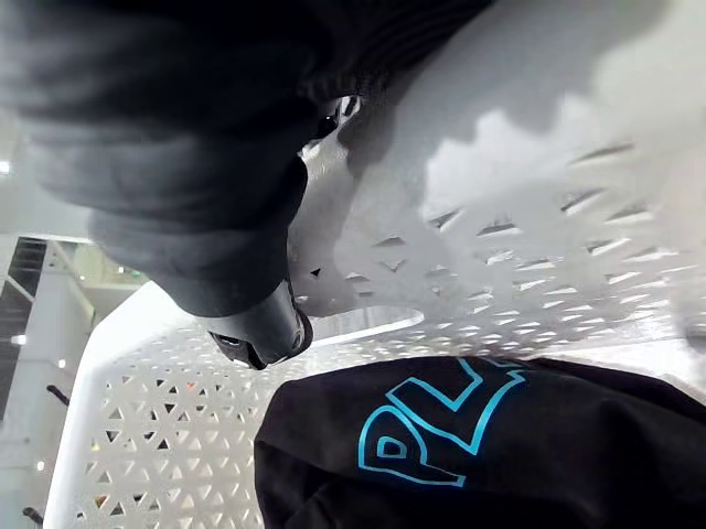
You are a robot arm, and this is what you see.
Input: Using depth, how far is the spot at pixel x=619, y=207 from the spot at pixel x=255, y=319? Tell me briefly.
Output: Approximately 0.075m.
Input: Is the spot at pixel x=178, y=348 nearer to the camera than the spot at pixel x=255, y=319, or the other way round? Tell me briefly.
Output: That's the spot at pixel x=255, y=319.
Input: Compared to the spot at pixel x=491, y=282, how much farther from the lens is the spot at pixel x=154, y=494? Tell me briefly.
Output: Roughly 0.094m farther from the camera.
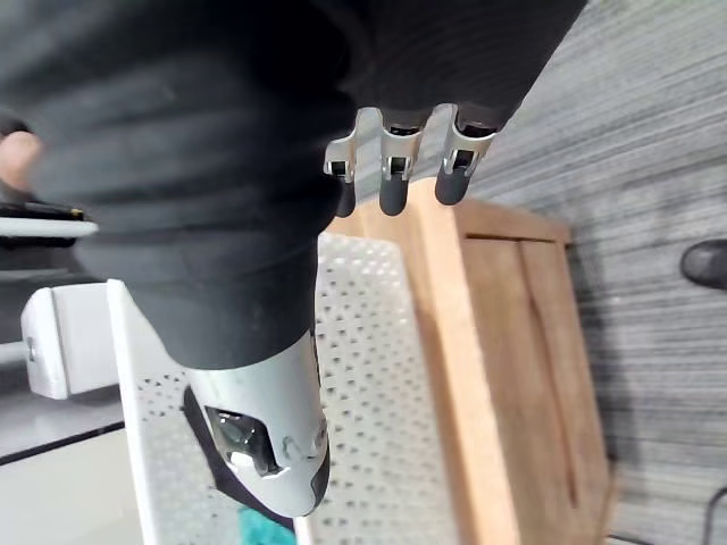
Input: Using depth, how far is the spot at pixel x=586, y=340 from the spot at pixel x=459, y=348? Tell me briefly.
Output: Approximately 0.370m.
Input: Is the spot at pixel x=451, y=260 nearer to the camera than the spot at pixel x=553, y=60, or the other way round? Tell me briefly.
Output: That's the spot at pixel x=451, y=260.
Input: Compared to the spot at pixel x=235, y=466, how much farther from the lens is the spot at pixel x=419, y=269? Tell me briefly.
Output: Roughly 0.179m farther from the camera.
